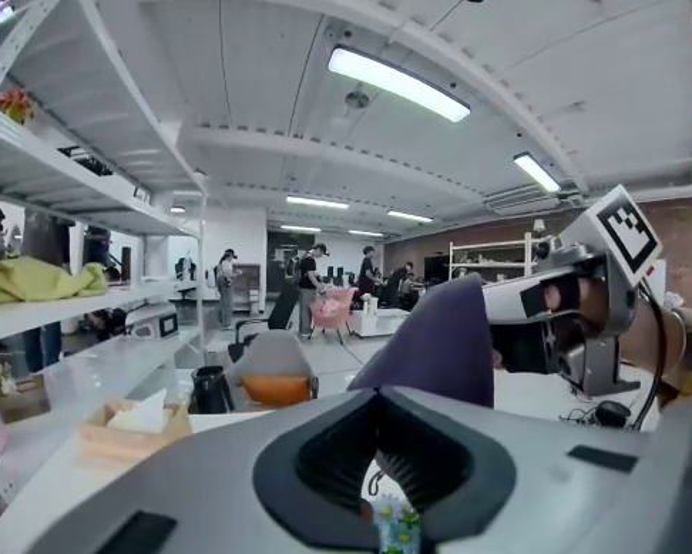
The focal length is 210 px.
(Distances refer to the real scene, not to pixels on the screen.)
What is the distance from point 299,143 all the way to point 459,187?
2.93m

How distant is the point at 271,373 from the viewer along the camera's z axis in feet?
3.59

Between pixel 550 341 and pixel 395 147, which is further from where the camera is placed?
pixel 395 147

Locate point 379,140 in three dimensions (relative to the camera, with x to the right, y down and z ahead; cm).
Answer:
(41.0, -183.9, 258.4)

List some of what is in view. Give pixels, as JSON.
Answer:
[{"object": "flowers", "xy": [399, 546]}]

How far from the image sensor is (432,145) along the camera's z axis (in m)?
2.53

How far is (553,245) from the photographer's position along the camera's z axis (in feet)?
0.46

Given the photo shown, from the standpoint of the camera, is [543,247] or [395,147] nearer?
[543,247]

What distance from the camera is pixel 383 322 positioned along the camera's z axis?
3762 mm

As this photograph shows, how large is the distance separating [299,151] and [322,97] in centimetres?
89.2

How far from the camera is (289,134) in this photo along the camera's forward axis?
2570 mm

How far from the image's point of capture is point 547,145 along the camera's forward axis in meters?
1.61

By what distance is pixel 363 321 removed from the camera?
3.64m

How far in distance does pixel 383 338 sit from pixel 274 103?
3795 millimetres

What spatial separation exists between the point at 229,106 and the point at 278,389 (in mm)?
2825

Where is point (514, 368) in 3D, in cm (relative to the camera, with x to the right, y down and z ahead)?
(15.1, 8.3, 15.0)

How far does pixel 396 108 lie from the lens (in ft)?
6.39
